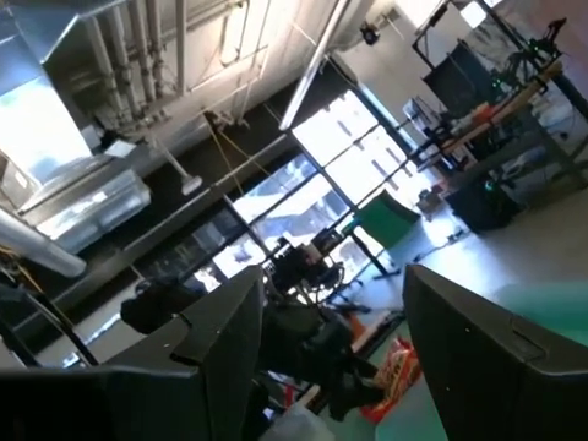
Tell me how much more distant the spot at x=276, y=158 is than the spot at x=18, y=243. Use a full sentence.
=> Subtracting the depth of the spot at x=18, y=243 from that of the spot at x=276, y=158 gives 5.4 ft.
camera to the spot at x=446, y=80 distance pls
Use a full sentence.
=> Relative to the camera, the spot at x=446, y=80 sits at a depth of 13.3 ft.
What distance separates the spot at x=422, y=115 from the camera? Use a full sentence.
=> The picture puts the spot at x=422, y=115 at a depth of 14.2 ft.
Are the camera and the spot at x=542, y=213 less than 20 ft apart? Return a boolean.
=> true
